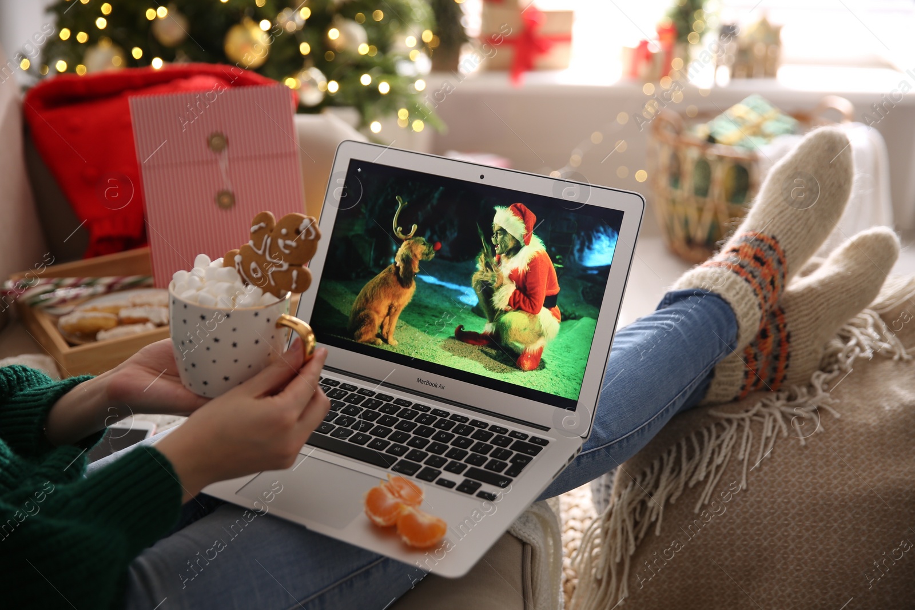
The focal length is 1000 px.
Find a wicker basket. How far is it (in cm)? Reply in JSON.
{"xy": [716, 170], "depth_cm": 198.2}
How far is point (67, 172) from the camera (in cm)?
128.4
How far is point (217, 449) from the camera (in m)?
0.75
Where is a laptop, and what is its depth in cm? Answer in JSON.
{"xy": [452, 346], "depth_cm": 93.1}
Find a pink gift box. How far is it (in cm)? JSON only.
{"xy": [214, 168], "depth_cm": 121.4}
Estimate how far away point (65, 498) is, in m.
0.74
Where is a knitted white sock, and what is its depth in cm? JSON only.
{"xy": [780, 230], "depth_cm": 119.9}
